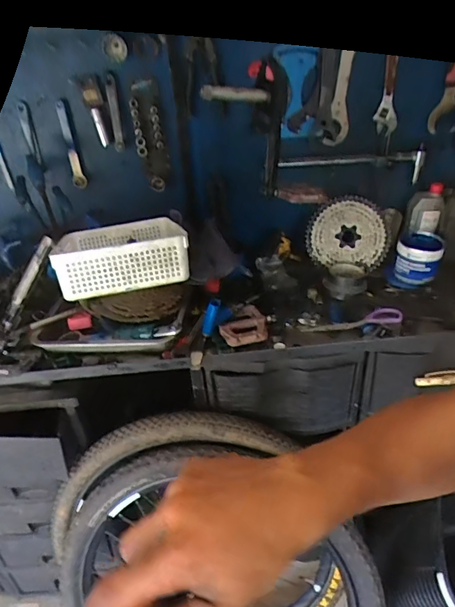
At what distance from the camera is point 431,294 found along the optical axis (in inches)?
39.88

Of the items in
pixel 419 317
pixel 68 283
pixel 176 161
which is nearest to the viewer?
pixel 68 283

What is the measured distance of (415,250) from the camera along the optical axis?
1.019 metres

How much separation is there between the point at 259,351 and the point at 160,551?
2.038 feet

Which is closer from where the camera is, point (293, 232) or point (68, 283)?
point (68, 283)

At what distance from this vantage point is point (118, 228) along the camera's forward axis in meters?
1.040

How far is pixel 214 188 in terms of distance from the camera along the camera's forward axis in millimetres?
1141

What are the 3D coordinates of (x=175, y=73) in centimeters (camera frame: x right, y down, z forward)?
(-11.0, -48.2, 92.6)

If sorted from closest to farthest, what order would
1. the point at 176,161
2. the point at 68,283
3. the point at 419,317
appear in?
the point at 68,283 → the point at 419,317 → the point at 176,161

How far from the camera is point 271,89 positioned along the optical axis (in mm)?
799

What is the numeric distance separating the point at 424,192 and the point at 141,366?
2.776 feet

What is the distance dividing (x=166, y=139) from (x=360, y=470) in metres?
0.929

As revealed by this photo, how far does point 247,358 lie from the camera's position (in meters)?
0.892

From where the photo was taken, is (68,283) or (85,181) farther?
(85,181)

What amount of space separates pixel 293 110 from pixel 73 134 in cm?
50.4

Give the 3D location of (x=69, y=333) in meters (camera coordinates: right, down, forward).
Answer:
(-0.316, 0.060, 0.885)

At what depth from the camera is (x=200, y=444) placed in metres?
0.957

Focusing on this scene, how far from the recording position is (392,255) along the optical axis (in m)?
1.075

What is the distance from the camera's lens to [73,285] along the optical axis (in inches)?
30.25

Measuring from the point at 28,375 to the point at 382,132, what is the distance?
0.991 m

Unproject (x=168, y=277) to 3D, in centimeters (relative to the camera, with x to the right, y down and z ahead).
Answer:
(-10.8, -4.8, 81.4)

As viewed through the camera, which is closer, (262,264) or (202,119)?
(202,119)

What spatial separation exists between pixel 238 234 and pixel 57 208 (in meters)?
0.482
